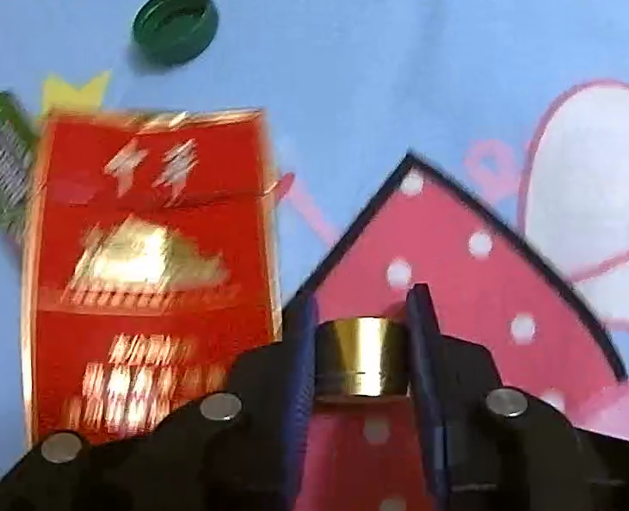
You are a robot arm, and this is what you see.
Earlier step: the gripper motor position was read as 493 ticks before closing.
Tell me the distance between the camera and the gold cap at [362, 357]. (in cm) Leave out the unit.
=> 11.1
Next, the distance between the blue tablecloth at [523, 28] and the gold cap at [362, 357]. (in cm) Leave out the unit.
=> 11.1
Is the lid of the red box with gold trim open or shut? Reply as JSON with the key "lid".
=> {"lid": "shut"}
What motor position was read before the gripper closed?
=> 493 ticks
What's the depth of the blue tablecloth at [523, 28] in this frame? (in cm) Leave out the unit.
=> 14.4
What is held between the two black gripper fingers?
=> a gold cylindrical object
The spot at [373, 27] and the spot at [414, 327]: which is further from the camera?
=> spot at [373, 27]
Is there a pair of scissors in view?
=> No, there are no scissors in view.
